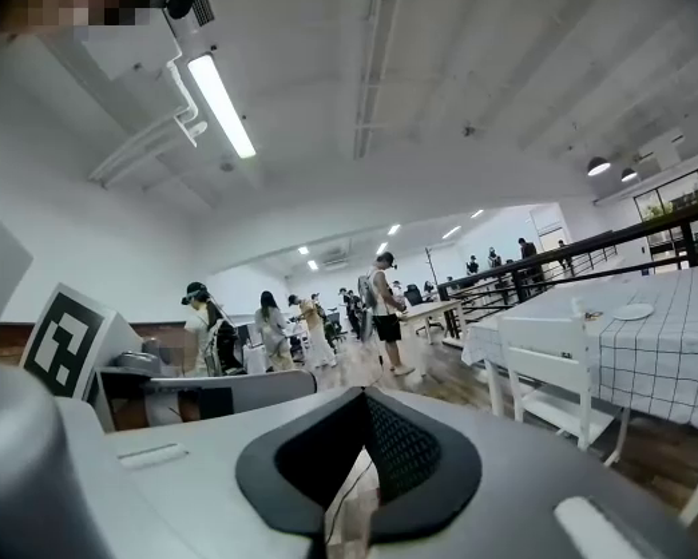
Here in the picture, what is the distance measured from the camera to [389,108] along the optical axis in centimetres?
228.6

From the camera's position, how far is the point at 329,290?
16.685 feet

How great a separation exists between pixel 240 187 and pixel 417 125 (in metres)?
2.960

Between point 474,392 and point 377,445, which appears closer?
point 377,445

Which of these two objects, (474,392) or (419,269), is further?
(419,269)

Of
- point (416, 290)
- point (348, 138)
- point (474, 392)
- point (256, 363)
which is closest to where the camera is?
point (474, 392)

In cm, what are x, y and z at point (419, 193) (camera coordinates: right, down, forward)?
(113.0, -142.3, 304.4)

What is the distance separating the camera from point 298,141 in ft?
7.929

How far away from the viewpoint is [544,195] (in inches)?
121.60

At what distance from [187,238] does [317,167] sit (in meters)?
2.282

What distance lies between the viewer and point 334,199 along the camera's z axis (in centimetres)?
298.6

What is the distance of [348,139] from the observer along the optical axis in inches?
101.87

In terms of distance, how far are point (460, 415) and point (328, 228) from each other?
303.1 cm

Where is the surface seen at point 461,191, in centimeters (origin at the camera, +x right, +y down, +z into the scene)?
(194.6, -155.2, 306.2)

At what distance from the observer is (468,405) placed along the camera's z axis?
125.8cm

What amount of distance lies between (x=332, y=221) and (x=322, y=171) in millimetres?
856

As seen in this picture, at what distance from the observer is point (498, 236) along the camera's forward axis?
13.974ft

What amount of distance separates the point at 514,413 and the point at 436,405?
1.601m

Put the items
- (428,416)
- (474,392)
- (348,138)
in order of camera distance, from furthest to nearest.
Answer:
(348,138)
(474,392)
(428,416)

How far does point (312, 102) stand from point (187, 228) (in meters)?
2.510

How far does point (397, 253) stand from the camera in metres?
4.759

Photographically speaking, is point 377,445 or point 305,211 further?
point 305,211

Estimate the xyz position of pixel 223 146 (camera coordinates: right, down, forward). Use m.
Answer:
(-1.491, -1.564, 1.963)
